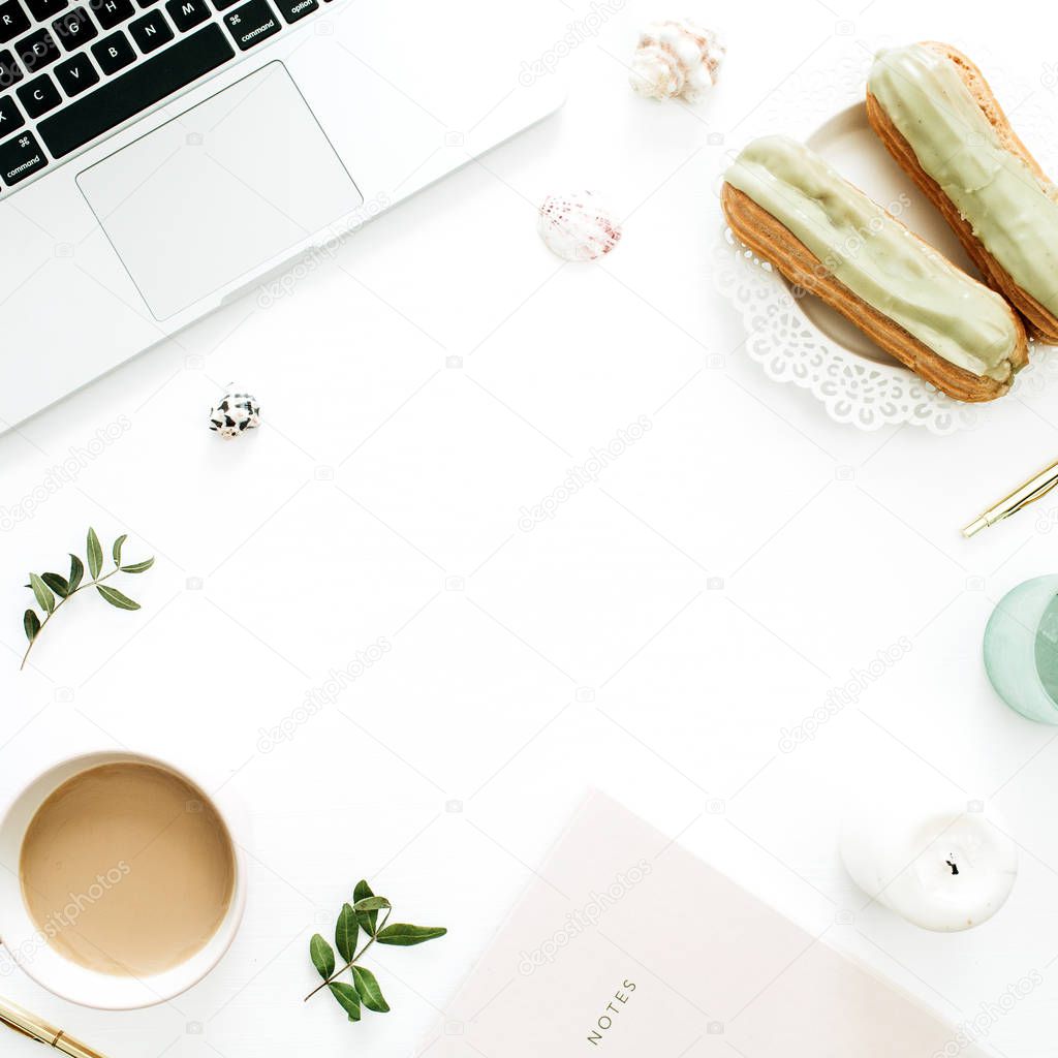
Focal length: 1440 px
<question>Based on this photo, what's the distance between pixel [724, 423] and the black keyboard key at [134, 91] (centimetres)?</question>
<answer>30 cm</answer>
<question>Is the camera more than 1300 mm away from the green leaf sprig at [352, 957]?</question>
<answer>no</answer>
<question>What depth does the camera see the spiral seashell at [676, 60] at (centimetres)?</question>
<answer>65 cm</answer>
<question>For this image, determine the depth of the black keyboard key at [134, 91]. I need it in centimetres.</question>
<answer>60 cm</answer>
